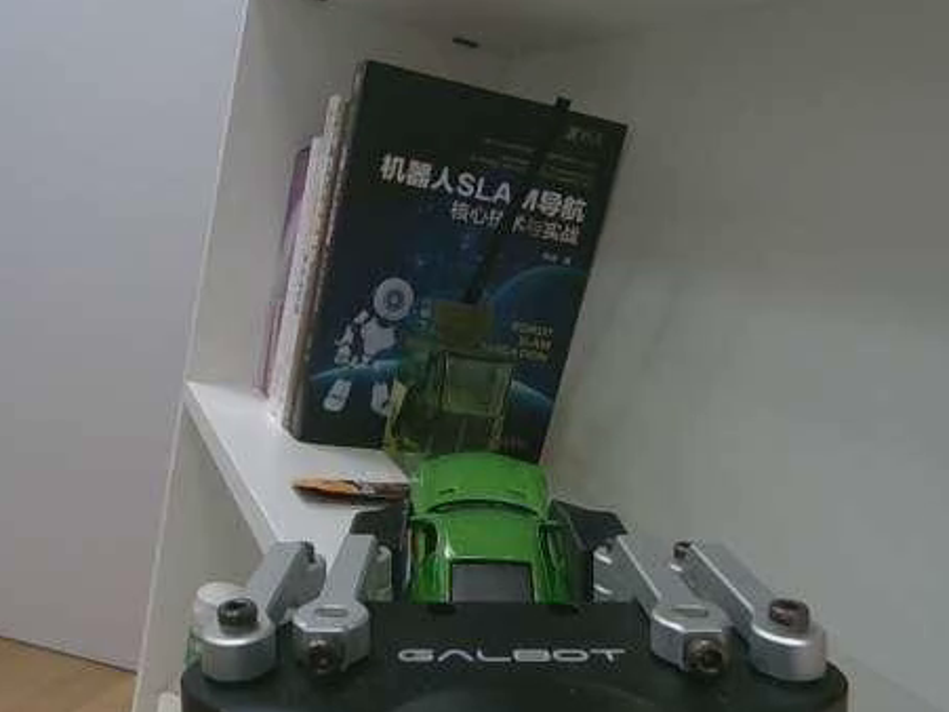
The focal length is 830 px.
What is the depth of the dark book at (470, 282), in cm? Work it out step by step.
True size ≈ 18.7 cm
Endpoints: (325, 247), (577, 309)
Size in the image = √((577 - 325)² + (309 - 247)²) = 260 px
Distance = focal length · true size / size in the image = 830 · 18.7 / 260 = 59.7 cm
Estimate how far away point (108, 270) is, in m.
2.03
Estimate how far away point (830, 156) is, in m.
0.42
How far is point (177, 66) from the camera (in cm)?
188.7
